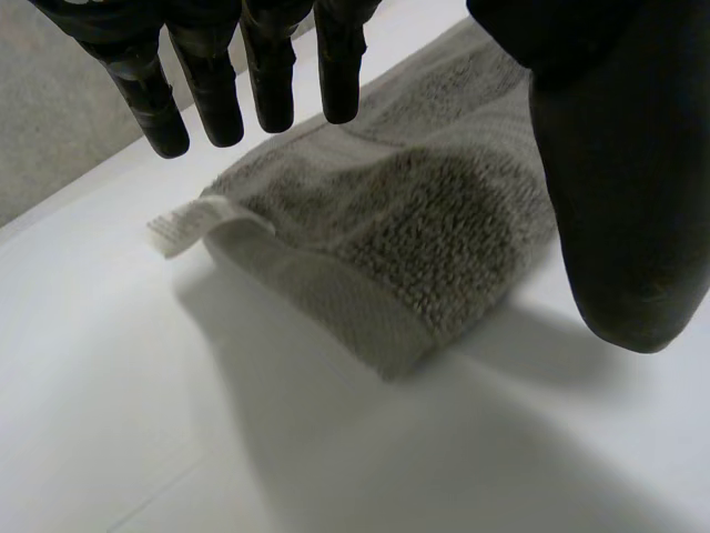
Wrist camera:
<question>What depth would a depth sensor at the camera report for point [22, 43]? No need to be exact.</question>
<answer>48 cm</answer>
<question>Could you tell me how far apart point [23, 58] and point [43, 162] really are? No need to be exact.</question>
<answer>12 cm</answer>
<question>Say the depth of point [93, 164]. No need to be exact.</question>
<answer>56 cm</answer>
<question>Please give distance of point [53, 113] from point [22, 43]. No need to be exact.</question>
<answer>7 cm</answer>
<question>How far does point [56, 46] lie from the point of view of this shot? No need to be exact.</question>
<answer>49 cm</answer>
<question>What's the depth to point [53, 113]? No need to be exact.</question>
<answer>52 cm</answer>
